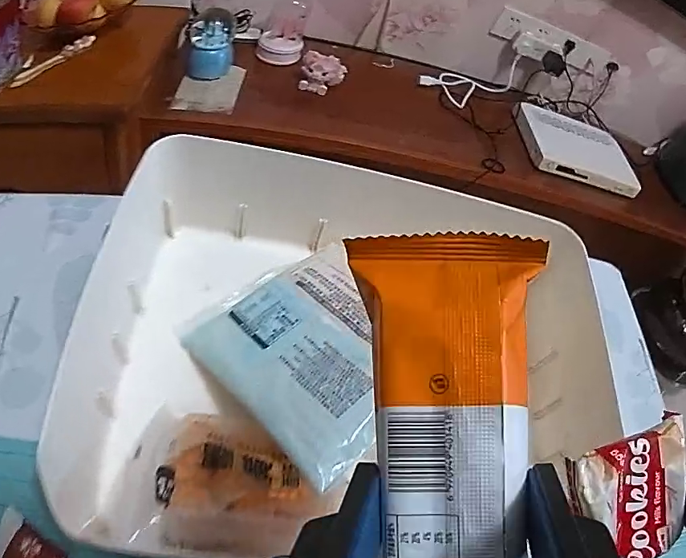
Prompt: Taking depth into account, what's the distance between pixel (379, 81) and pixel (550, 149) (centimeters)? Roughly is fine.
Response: around 43 centimeters

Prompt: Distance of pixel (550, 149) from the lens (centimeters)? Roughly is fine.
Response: around 107 centimeters

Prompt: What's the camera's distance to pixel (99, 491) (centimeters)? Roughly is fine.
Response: around 25 centimeters

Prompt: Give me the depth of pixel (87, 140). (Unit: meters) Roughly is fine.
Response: around 0.76 meters

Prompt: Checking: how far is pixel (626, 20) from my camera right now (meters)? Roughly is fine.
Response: around 1.03 meters

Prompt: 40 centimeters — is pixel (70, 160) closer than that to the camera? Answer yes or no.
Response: no

